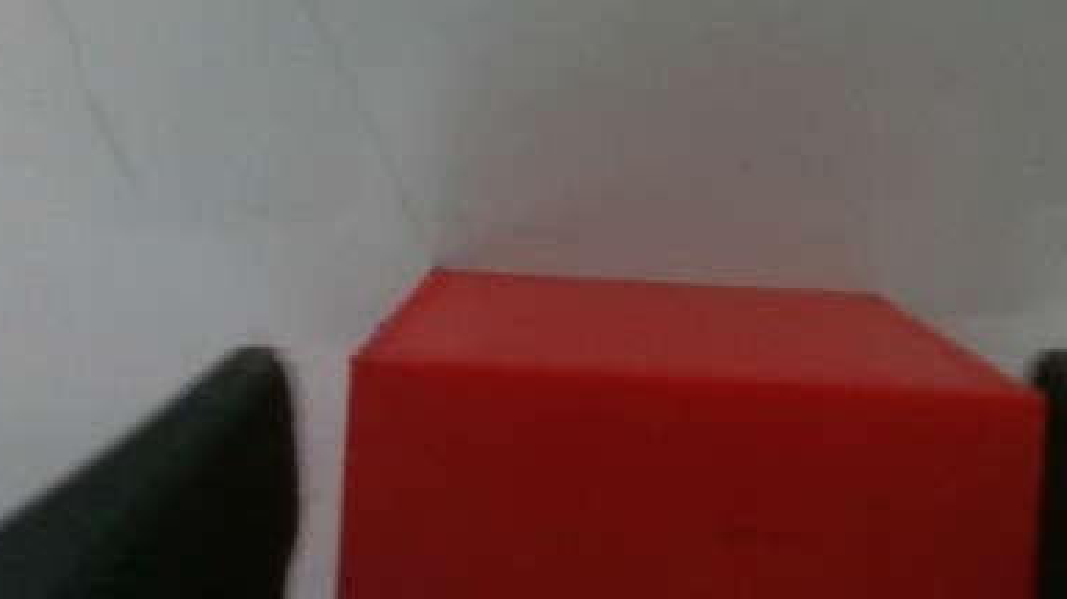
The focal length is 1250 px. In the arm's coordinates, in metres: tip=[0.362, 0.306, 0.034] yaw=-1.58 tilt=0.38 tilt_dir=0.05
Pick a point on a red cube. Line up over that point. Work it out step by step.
Red cube: at (649, 453)
Spot straight below the gripper: (649, 453)
Gap right in the picture: about -0.001 m
Gap up in the picture: about 0.007 m
Picture right, in the arm's axes = (cos(yaw), sin(yaw)) = (cos(-1.58), sin(-1.58)) = (-0.009, -1.000)
Picture up, in the arm's axes = (-sin(yaw), cos(yaw)) = (1.000, -0.009)
Move = gap right * picture right + gap up * picture up = -0.001 * (-0.009, -1.000) + 0.007 * (1.000, -0.009) = (0.007, 0.001) m
Goal = tip + move = (0.362, 0.306) + (0.007, 0.001) = (0.369, 0.307) m
Length of the move = sqrt(0.007^2 + 0.001^2) = 0.007 m
Lined up before moving (within 0.02 m)? 0.007 < 0.02, so yes
